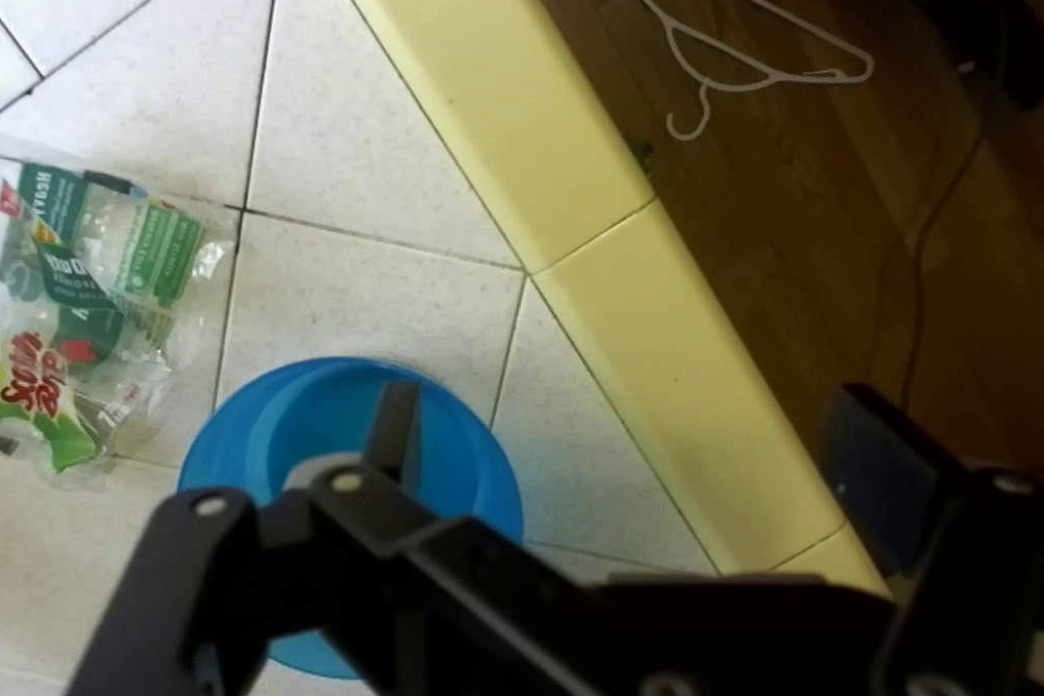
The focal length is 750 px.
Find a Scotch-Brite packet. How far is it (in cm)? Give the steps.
Position in the image: (85, 256)
Edge pixels: (47, 446), (97, 173)
Size in pixels = sqrt((97 - 47)**2 + (446 - 173)**2) = 278 px
Actual size ~ 10.3 cm
Distance = focal length * actual size / size in pixels = 750 * 10.3 / 278 = 27.8 cm
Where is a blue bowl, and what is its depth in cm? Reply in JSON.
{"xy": [295, 417], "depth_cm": 29.6}
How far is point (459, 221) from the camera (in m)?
0.281
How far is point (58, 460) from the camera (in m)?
0.282
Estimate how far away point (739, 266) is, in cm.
117.0
